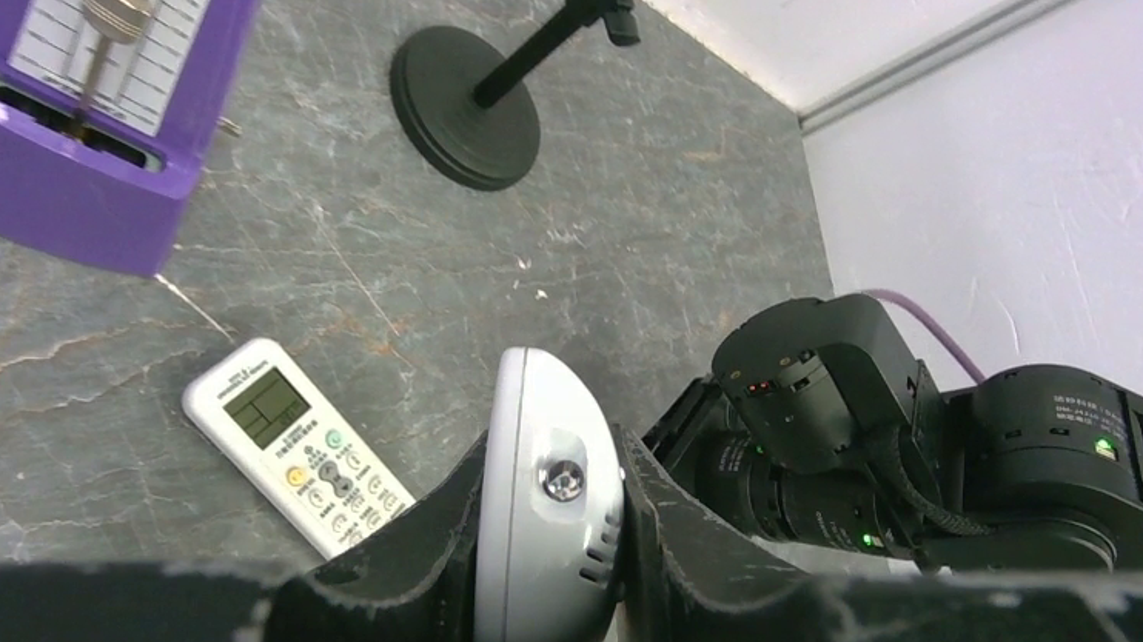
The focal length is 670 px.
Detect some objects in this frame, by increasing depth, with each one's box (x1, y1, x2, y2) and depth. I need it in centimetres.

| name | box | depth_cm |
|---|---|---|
| white remote control | [183, 339, 414, 559] | 29.3 |
| black round-base stand | [390, 26, 541, 191] | 42.4 |

